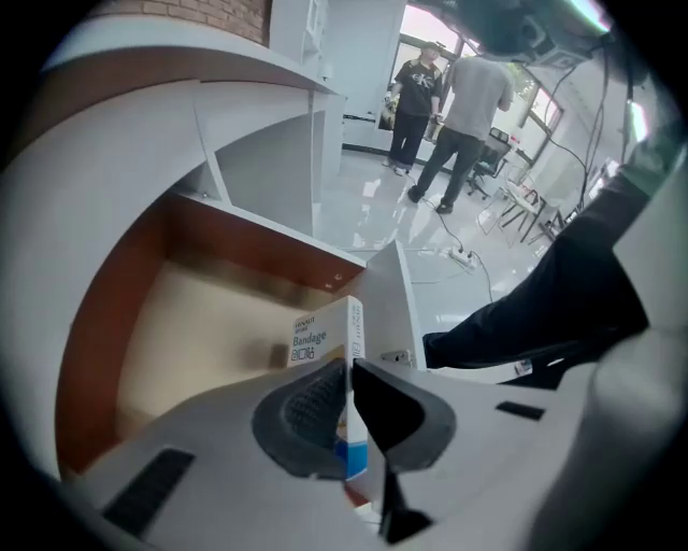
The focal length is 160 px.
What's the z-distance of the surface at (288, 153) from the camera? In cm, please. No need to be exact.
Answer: 49 cm.
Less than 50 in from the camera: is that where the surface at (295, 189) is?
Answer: Yes.
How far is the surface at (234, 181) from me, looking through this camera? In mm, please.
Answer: 516 mm.
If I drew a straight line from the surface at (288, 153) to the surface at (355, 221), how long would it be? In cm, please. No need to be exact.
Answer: 65 cm.
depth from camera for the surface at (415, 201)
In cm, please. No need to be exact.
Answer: 140 cm.
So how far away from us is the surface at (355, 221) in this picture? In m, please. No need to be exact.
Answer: 1.08 m.
